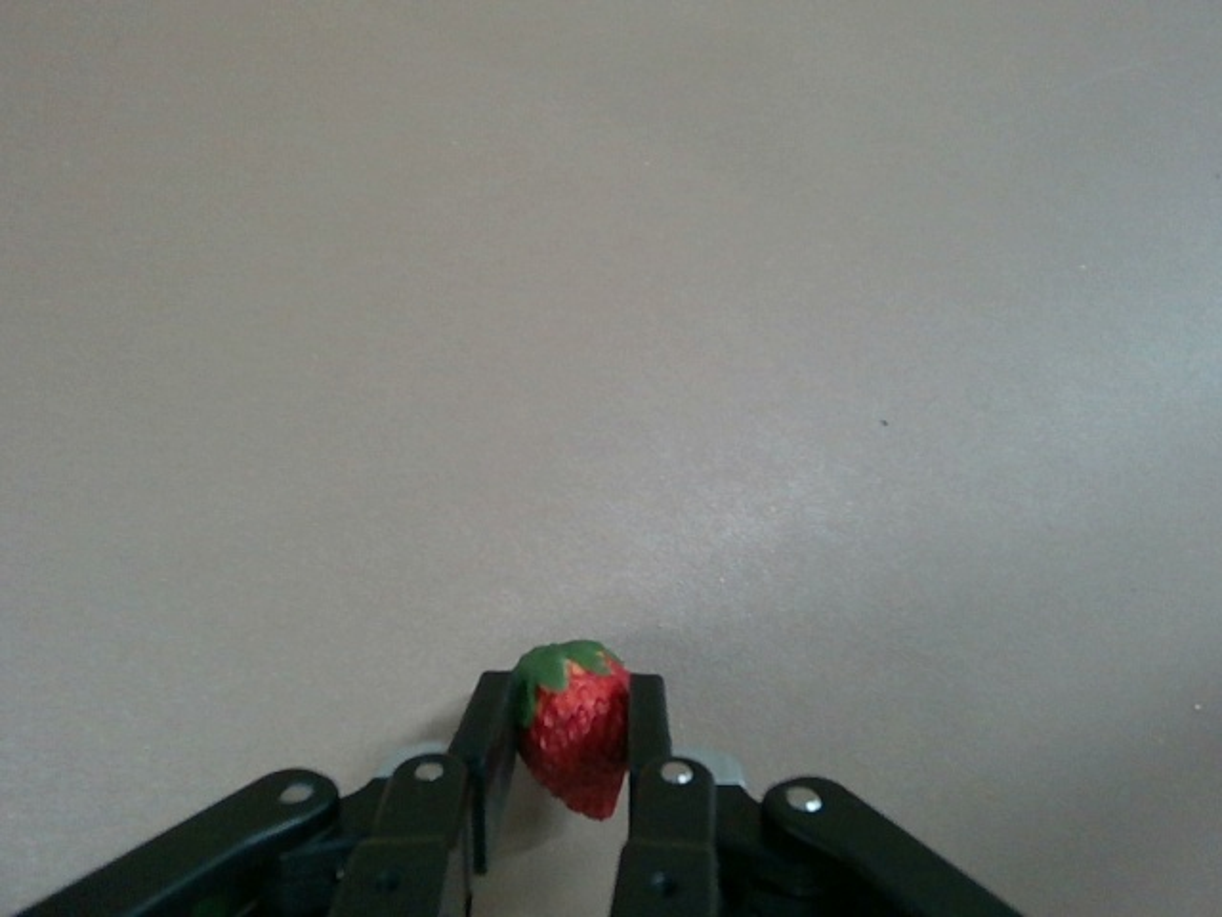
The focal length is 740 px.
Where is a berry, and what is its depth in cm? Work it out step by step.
Position in the image: (575, 726)
Edges: (571, 642), (571, 809)
Size in pixels = 809 - 642 = 167 px
Physical size ≈ 3.3 cm
Distance = focal length × physical size / size in pixels = 740 × 3.3 / 167 = 14.6 cm
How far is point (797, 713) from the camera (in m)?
0.204
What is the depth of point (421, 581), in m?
0.193
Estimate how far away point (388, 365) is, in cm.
21.1
